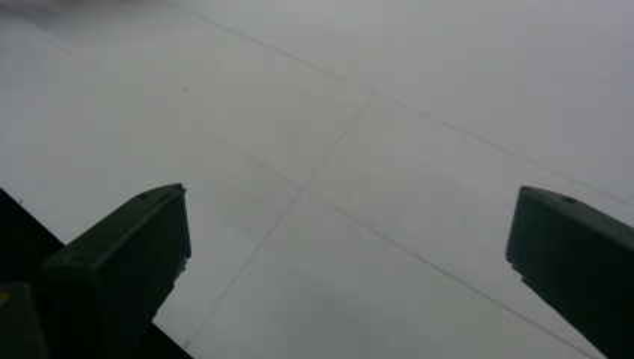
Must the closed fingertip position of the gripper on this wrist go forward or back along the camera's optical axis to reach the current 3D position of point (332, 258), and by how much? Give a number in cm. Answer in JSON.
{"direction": "forward", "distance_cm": 7.3}

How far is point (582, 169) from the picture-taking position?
202mm

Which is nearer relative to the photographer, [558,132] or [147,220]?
[147,220]

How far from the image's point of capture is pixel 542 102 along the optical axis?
0.743ft

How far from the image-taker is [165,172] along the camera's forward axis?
21.8cm

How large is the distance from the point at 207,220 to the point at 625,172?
26.0cm

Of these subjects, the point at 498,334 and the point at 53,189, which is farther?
the point at 53,189

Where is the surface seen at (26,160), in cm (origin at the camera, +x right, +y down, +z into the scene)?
(-20.7, -1.3, 23.0)

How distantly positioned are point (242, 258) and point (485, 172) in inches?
6.22

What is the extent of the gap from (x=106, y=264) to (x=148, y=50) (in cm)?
27.2

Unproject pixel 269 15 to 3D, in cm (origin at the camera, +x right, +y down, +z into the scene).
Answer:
(-4.1, -14.4, 28.6)

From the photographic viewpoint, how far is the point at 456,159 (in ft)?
0.69

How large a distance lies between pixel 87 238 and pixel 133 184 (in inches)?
6.69

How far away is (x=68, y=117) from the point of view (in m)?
0.25

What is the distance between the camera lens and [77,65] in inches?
10.72

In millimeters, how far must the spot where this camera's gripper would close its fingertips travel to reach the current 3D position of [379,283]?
87

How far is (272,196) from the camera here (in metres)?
0.20

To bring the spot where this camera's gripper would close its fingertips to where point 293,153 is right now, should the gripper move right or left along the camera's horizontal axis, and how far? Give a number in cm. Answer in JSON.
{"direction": "left", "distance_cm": 2.4}

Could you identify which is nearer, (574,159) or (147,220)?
(147,220)

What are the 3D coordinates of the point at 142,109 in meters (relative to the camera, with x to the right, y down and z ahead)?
(-0.131, -0.052, 0.245)

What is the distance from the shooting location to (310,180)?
0.685ft

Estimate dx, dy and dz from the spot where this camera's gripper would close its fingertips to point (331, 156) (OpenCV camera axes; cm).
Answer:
(0.1, -2.2, 10.4)

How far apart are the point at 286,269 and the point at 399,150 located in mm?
106

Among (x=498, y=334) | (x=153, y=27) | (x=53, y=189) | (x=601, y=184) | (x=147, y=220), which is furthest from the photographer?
(x=153, y=27)

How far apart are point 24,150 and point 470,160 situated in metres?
0.31

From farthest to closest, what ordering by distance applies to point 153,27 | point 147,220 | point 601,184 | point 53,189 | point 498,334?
point 153,27 > point 53,189 > point 601,184 > point 498,334 > point 147,220

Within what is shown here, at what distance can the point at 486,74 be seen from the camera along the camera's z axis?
0.24 m
